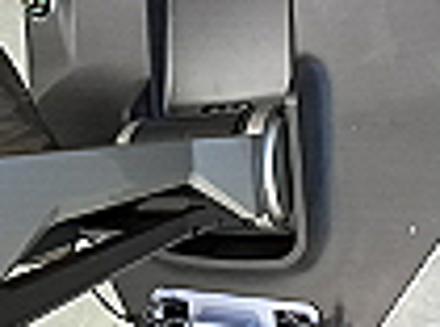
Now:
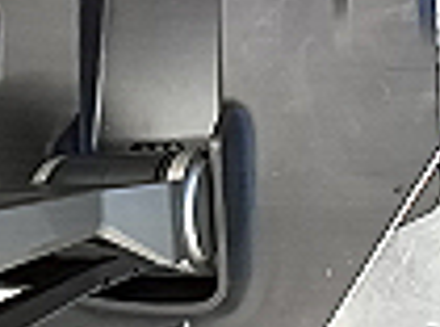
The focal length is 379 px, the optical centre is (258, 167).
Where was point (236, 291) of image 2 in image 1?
[314, 248]
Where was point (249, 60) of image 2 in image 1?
[322, 9]
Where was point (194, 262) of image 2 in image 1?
[274, 218]
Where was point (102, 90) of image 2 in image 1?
[172, 52]
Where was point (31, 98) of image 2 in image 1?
[106, 65]
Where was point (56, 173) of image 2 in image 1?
[136, 136]
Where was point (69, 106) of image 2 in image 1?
[140, 73]
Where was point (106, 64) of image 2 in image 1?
[174, 26]
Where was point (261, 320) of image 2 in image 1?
[341, 278]
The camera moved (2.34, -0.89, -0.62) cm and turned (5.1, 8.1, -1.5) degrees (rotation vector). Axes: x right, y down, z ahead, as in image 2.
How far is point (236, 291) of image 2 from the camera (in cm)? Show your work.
In image 1: (314, 248)
Lens distortion: small
Corrected for the turn = (314, 248) rotated by (-5.1, -8.1, 1.5) degrees = (258, 284)
Parallax in x = 258 - 236 = 22 px
Pixels from centre = 258 - 258 = 0 px
Depth = (focal length * move right - pixels from centre * move ahead) / parallax = (379 * 2.34 - 0 * (-0.62)) / 22 = (886.86 - 0) / 22 = 886.86 / 22 = 40.3 cm
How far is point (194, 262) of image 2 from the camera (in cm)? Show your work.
In image 1: (274, 218)
Lens distortion: small
Corrected for the turn = (274, 218) rotated by (-5.1, -8.1, 1.5) degrees = (218, 253)
Parallax in x = 218 - 194 = 24 px
Pixels from centre = 218 - 258 = -40 px
Depth = (focal length * move right - pixels from centre * move ahead) / parallax = (379 * 2.34 - (-40) * (-0.62)) / 24 = (886.86 - 24.8) / 24 = 862.06 / 24 = 35.9 cm
